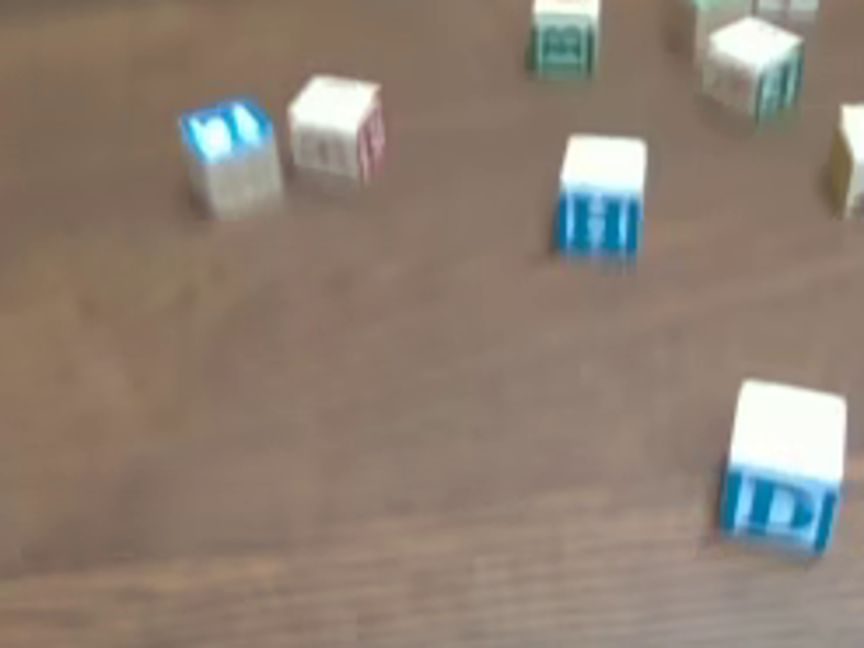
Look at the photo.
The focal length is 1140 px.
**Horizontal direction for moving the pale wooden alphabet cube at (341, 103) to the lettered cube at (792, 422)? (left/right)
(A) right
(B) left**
A

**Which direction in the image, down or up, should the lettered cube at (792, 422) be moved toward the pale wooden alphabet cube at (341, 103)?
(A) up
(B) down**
A

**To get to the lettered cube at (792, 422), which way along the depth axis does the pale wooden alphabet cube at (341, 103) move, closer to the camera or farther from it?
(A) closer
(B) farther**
A

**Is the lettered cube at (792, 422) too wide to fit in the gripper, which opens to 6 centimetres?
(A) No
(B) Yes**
A

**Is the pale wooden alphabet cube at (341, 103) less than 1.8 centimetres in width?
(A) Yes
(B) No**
B

